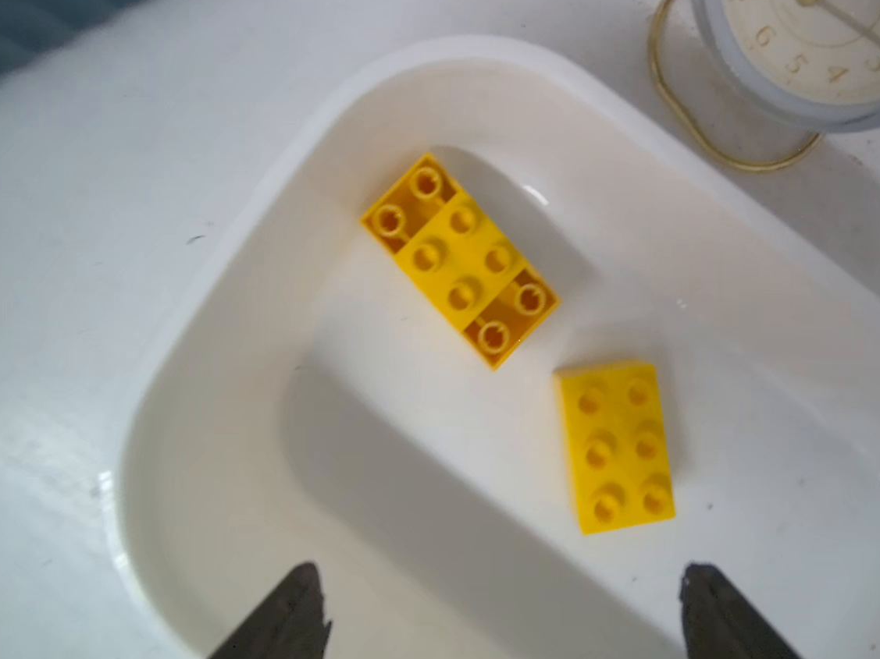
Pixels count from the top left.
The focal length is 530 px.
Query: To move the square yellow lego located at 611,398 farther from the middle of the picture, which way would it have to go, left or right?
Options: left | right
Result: right
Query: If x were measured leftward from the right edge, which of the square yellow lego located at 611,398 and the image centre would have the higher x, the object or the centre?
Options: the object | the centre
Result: the centre
